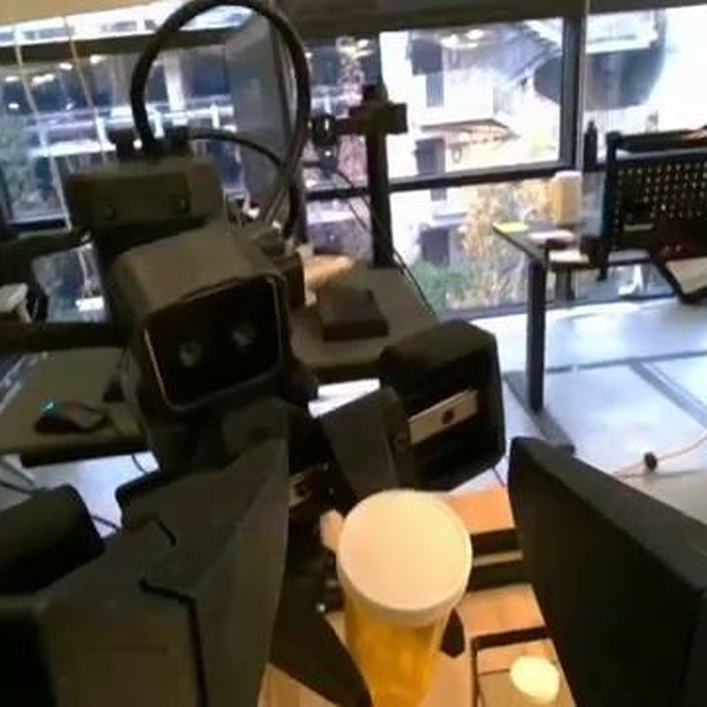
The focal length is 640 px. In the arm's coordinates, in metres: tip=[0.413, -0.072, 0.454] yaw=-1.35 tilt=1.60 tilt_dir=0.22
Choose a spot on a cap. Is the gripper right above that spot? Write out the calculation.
Cap: at (397, 550)
Where the gripper would land: (414, 596)
Gap right in the picture ≈ -0.003 m
Gap up in the picture ≈ 0.009 m
Picture right, in the arm's axes = (cos(yaw), sin(yaw)) = (cos(-1.35), sin(-1.35)) = (0.219, -0.976)
Picture up, in the arm's axes = (-sin(yaw), cos(yaw)) = (0.976, 0.219)
Move = gap right × picture right + gap up × picture up = -0.003 × (0.219, -0.976) + 0.009 × (0.976, 0.219) = (0.008, 0.005) m
Target = tip + move = (0.413, -0.072) + (0.008, 0.005) = (0.421, -0.067) m
Length of the move = √(0.008² + 0.005²) = 0.009 m
Lined up (within 0.02 m)? 0.009 < 0.02, so yes
